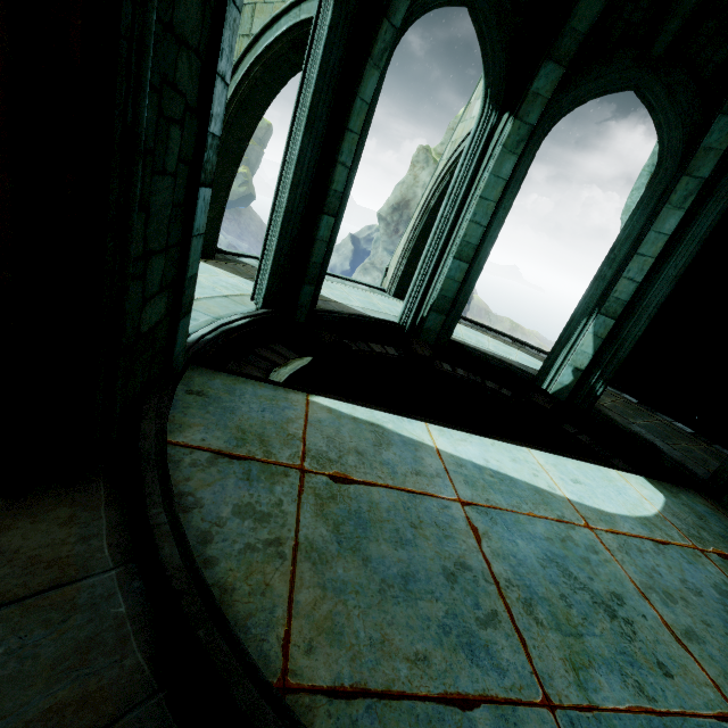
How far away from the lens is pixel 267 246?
20.4ft

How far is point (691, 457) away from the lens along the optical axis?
283 inches

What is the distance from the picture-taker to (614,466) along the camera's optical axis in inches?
242

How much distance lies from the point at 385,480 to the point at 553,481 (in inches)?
97.8

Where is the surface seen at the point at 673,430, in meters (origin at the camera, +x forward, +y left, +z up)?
(8.63, -7.35, -1.58)

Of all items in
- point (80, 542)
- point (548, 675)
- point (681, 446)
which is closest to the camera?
point (80, 542)

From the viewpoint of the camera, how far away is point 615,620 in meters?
2.95

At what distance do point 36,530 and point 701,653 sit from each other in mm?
4847

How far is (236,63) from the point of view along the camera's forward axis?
6.16 meters

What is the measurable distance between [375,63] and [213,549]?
628 centimetres

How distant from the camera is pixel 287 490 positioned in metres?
3.00

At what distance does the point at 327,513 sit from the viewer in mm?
2926

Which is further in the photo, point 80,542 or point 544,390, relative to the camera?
point 544,390

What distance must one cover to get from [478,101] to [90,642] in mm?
10743

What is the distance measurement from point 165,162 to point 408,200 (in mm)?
51798

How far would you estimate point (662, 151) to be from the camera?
6668mm

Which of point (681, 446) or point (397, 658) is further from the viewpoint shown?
point (681, 446)

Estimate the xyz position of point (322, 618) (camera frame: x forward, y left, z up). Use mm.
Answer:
(2195, 250, -1533)

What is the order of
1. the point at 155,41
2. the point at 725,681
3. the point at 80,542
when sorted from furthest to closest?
the point at 725,681
the point at 80,542
the point at 155,41

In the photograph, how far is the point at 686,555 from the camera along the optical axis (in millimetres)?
4137

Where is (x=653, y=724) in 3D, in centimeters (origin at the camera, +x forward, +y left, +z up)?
(230, -183, -227)

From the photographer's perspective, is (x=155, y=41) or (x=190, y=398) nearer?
(x=155, y=41)

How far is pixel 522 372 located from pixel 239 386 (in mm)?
6843
